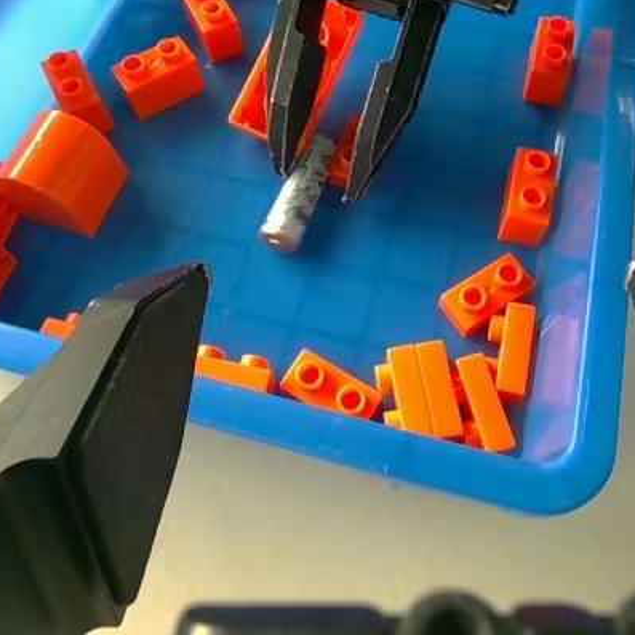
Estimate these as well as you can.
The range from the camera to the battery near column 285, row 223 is 21.8 cm.
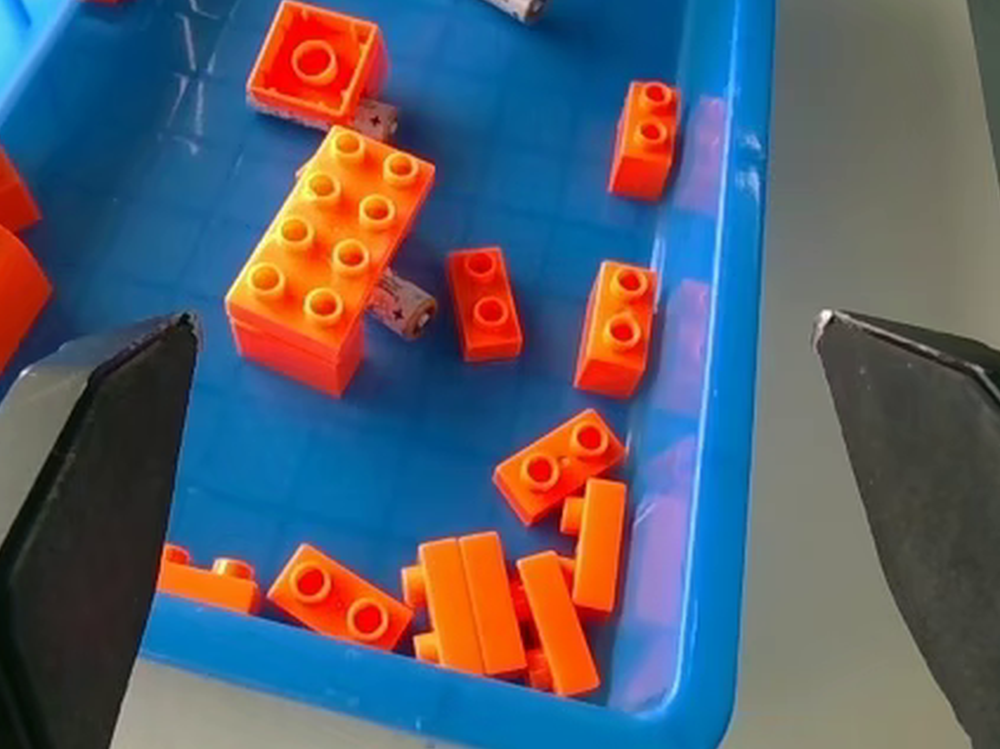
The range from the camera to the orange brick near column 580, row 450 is 21.8 cm.
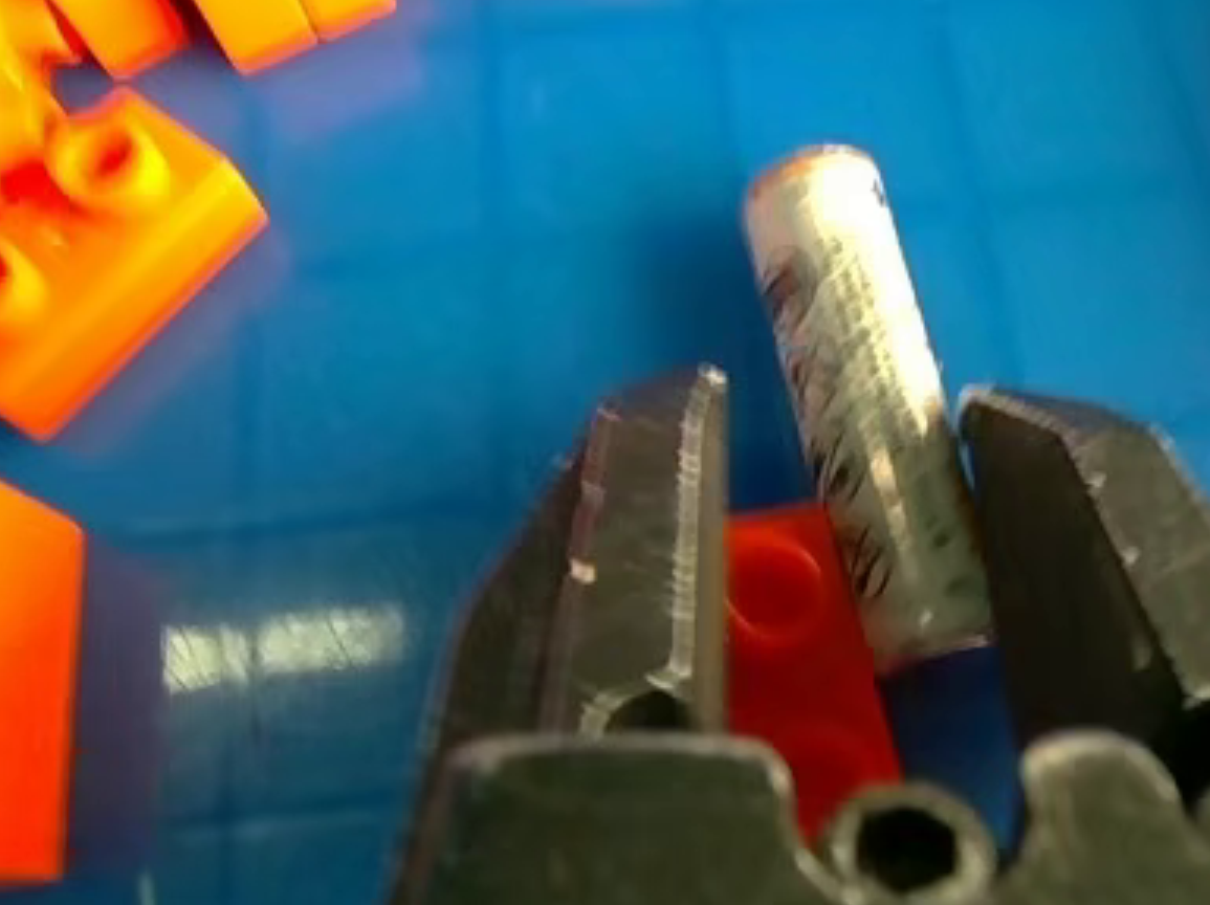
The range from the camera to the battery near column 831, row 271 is 11.1 cm.
